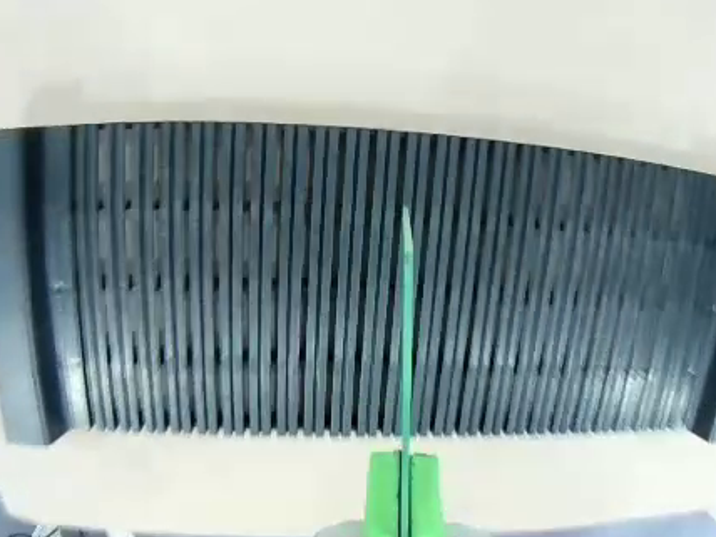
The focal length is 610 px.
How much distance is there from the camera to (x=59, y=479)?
357 millimetres

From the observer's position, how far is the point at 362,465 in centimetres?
37.2

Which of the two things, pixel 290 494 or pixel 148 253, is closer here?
pixel 148 253

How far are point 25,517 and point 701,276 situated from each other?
1.636 ft

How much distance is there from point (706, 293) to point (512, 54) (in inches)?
7.80

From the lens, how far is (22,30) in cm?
29.1

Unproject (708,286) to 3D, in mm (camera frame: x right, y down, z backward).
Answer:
(228, 8, -345)

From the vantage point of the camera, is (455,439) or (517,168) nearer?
(517,168)

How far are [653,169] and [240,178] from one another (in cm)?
23.7

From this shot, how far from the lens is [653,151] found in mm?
342

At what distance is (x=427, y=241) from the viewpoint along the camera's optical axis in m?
0.322

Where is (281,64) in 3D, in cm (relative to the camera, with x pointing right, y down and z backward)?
(-4.2, -11.1, -31.3)

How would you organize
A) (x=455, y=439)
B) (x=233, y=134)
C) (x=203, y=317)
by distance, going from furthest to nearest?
(x=455, y=439)
(x=203, y=317)
(x=233, y=134)

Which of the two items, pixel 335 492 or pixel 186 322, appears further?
pixel 335 492

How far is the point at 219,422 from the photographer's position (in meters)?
0.341

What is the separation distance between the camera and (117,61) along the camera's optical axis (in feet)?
0.993

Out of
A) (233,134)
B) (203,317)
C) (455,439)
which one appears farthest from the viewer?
(455,439)

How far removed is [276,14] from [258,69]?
3.2 cm

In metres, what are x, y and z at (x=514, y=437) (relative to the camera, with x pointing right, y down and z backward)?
(0.104, 0.112, -0.377)

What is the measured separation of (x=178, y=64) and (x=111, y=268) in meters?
0.116

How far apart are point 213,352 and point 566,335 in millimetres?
207

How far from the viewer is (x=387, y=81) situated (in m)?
0.320

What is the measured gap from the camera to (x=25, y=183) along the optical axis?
276 millimetres
